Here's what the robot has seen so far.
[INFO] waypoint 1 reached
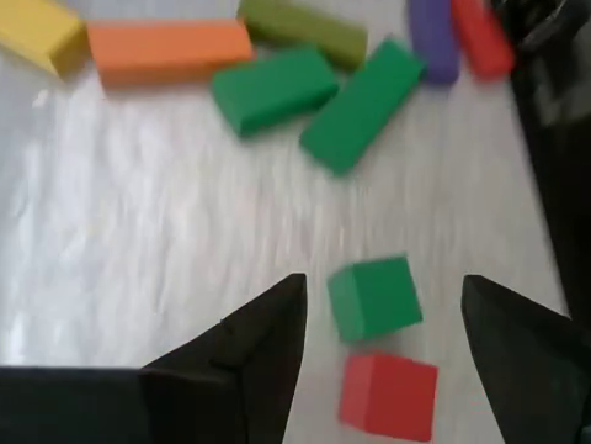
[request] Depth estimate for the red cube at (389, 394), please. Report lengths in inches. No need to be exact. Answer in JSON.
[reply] {"answer_in": 6}
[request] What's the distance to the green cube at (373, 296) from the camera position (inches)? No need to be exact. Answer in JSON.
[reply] {"answer_in": 6}
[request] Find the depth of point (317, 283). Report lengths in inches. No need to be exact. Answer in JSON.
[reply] {"answer_in": 8}
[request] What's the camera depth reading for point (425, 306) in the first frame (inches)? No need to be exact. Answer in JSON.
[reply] {"answer_in": 8}
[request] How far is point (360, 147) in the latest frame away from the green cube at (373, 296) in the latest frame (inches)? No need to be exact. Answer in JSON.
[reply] {"answer_in": 3}
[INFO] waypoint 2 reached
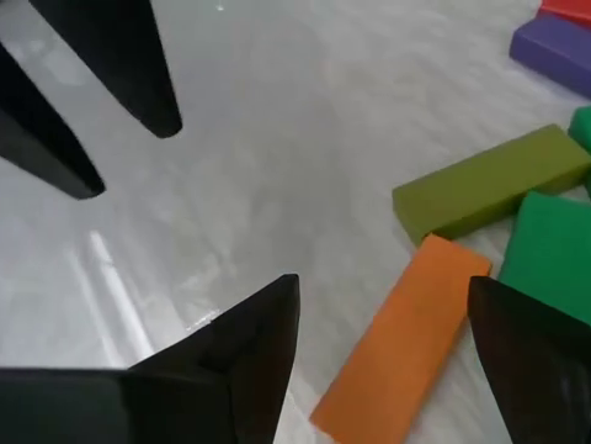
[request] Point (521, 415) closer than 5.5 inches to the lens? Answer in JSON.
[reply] {"answer": true}
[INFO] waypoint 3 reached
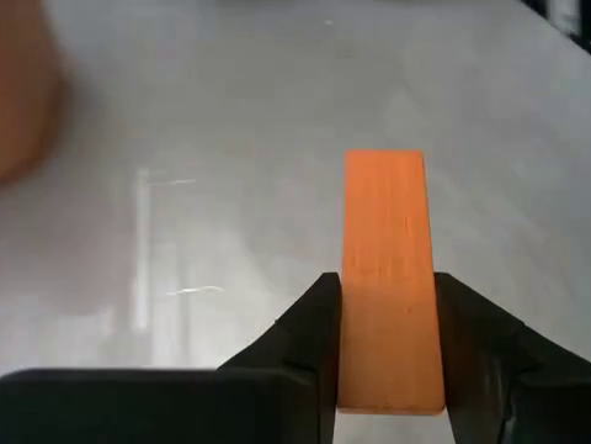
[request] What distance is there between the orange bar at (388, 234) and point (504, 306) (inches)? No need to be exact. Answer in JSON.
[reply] {"answer_in": 5}
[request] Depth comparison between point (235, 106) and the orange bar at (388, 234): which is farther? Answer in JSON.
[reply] {"answer": "point (235, 106)"}
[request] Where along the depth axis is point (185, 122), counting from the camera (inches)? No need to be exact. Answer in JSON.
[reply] {"answer_in": 11}
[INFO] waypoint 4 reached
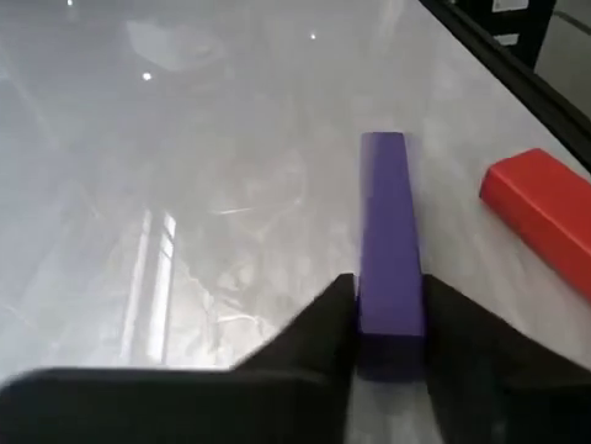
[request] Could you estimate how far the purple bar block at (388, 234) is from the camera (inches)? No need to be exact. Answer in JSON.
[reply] {"answer_in": 4}
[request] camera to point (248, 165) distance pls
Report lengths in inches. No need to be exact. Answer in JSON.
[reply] {"answer_in": 7}
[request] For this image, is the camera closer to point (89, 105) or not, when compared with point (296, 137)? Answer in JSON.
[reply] {"answer": false}
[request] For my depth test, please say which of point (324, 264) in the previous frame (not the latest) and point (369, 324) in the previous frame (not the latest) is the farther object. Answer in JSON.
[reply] {"answer": "point (324, 264) in the previous frame (not the latest)"}
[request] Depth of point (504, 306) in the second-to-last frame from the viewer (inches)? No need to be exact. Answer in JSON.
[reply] {"answer_in": 8}
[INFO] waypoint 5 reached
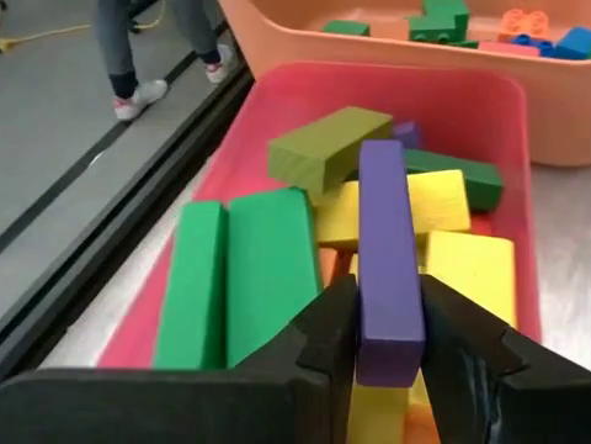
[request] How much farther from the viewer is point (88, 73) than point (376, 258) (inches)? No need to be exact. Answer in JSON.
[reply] {"answer_in": 79}
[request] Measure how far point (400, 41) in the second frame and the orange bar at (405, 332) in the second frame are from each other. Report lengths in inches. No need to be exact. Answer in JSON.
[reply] {"answer_in": 7}
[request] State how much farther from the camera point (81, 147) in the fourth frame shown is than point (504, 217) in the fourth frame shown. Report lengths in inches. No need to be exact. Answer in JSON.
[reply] {"answer_in": 3}
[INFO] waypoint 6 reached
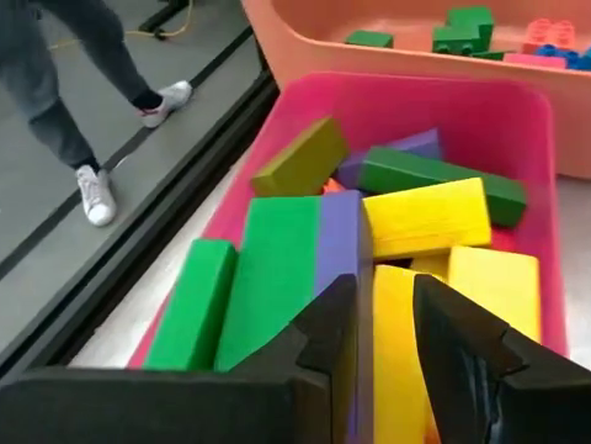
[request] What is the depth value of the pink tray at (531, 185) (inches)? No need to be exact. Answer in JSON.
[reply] {"answer_in": 6}
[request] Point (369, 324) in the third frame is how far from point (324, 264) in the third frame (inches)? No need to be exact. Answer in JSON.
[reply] {"answer_in": 5}
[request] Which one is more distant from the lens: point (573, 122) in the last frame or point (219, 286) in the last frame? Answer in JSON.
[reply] {"answer": "point (573, 122) in the last frame"}
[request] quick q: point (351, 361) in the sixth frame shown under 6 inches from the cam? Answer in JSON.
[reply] {"answer": true}
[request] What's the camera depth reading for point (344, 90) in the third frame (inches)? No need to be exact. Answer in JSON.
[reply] {"answer_in": 12}
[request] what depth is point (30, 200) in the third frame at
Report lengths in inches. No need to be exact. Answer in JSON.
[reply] {"answer_in": 9}
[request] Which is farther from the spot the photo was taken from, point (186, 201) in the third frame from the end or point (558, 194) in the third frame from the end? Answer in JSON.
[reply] {"answer": "point (186, 201) in the third frame from the end"}
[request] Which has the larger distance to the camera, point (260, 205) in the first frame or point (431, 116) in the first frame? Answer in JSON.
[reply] {"answer": "point (431, 116) in the first frame"}
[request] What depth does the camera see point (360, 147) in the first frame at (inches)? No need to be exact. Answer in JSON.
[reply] {"answer_in": 8}
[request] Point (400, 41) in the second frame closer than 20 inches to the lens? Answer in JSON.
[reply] {"answer": true}
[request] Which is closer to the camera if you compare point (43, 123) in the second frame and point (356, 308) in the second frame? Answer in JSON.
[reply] {"answer": "point (43, 123) in the second frame"}
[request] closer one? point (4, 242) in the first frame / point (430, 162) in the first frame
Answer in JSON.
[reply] {"answer": "point (4, 242) in the first frame"}
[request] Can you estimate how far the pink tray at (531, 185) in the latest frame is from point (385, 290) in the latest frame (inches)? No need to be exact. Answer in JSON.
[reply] {"answer_in": 3}
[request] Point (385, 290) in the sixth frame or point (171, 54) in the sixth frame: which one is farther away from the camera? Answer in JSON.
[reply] {"answer": "point (171, 54) in the sixth frame"}
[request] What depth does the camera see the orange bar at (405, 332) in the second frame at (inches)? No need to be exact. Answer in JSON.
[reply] {"answer_in": 5}
